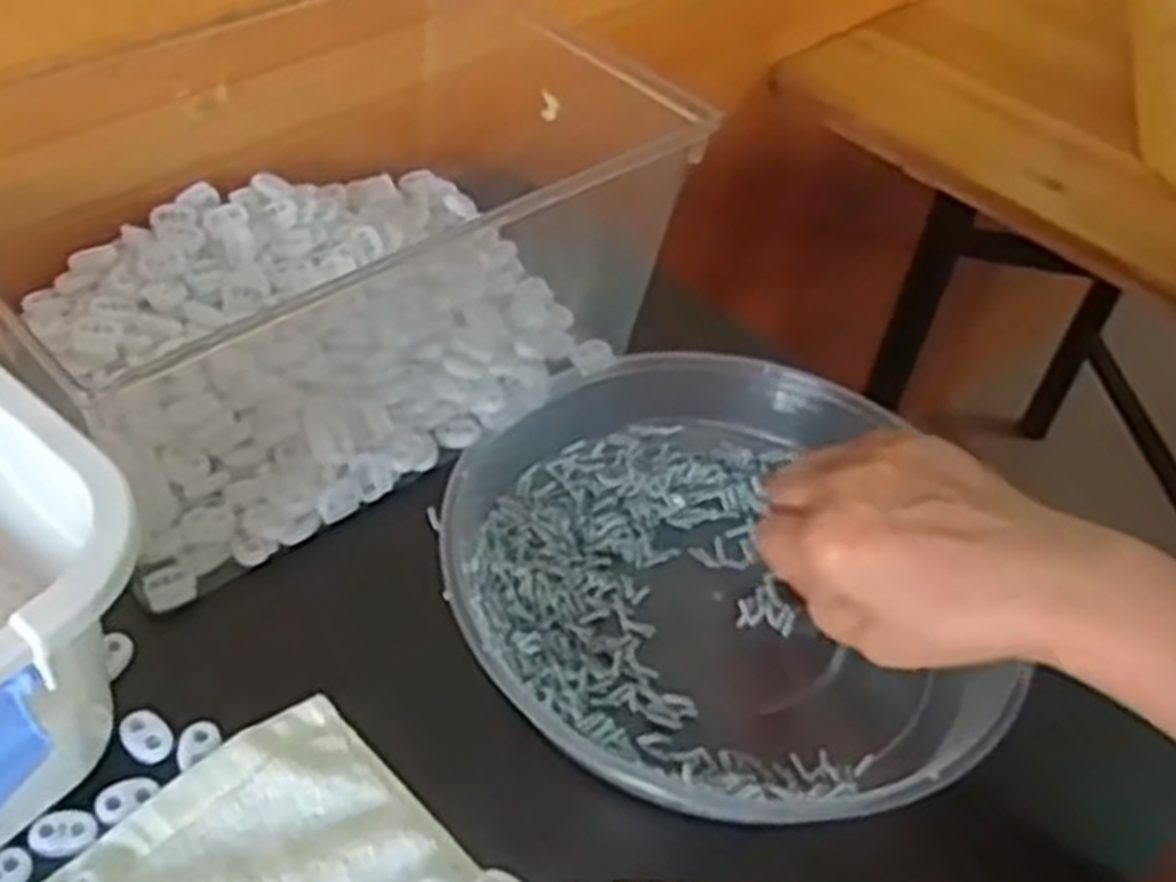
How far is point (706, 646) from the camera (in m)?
0.486
